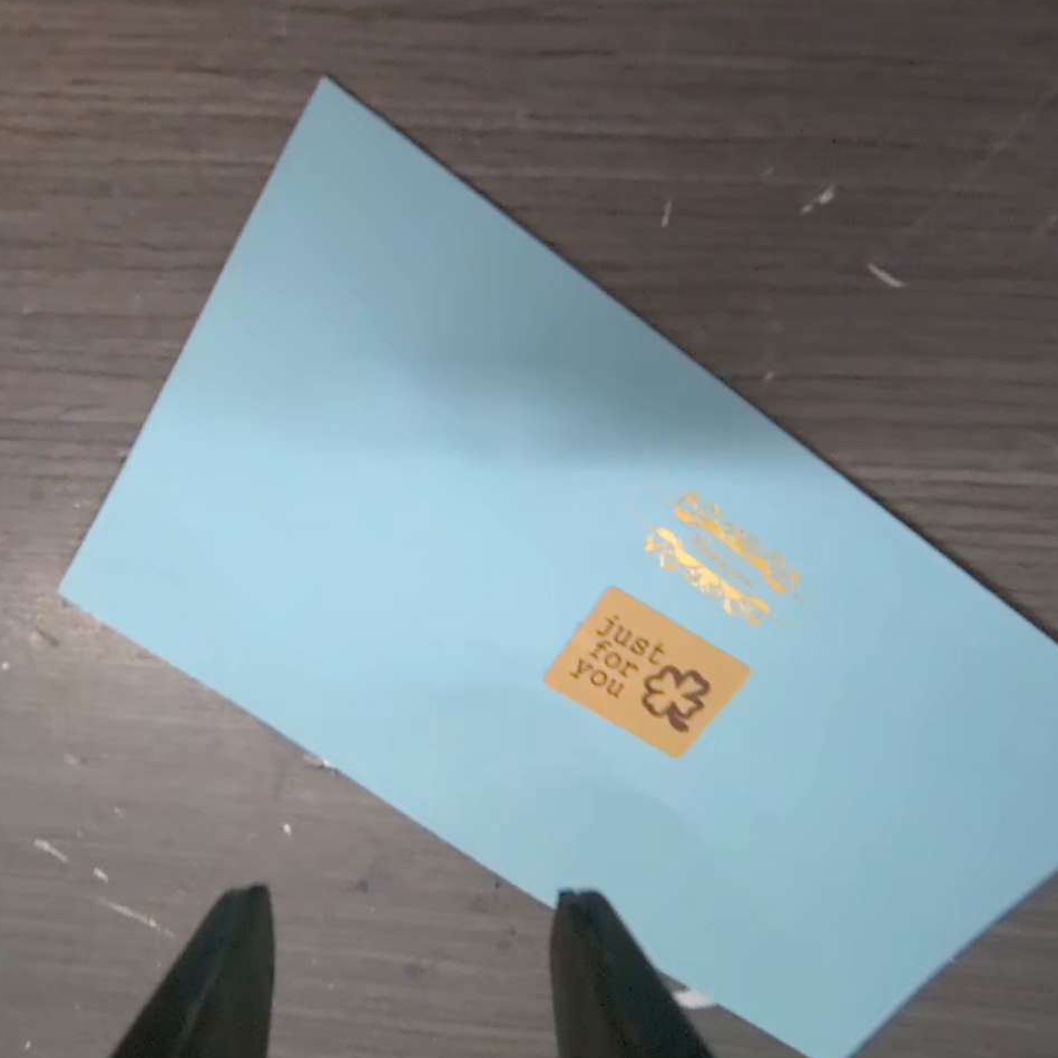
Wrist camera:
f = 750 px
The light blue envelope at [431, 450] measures 11.5 cm across.
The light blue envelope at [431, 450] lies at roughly 14.9 cm from the camera.
